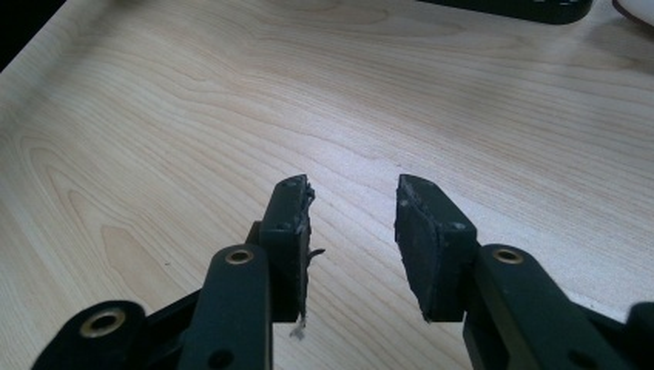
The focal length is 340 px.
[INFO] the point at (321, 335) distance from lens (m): 0.155
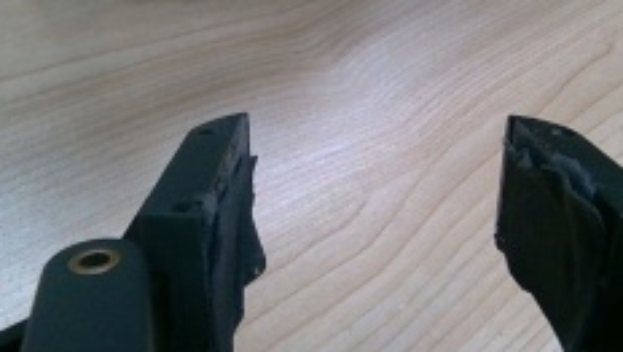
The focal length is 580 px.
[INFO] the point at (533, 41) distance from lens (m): 0.248
